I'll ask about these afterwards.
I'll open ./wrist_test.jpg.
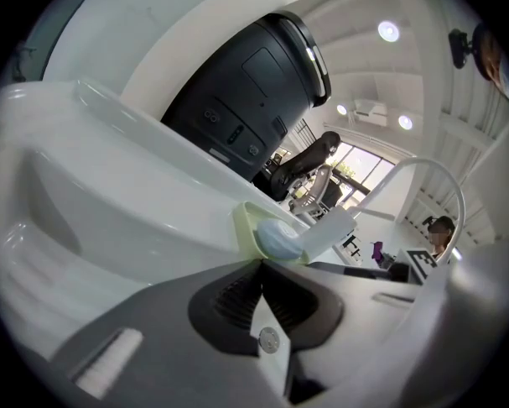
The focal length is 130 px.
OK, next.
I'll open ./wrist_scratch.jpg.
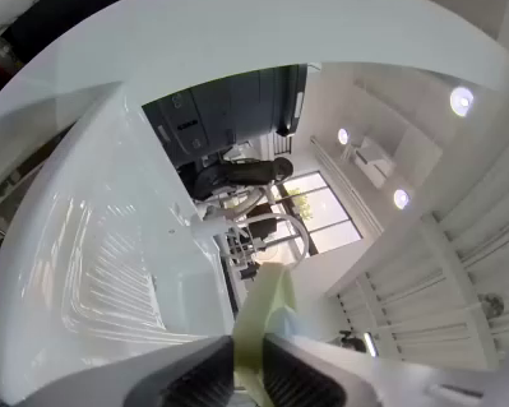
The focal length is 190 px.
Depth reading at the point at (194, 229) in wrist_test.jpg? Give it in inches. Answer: It's about 3.8 in away.
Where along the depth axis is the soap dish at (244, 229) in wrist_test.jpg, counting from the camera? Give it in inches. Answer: I'd say 5.0 in.
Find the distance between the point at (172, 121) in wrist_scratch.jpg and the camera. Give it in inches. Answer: Somewhere near 27.8 in.
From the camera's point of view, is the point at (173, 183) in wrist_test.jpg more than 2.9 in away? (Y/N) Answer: Y
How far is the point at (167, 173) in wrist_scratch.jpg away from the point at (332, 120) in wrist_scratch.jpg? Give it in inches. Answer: 281.9 in
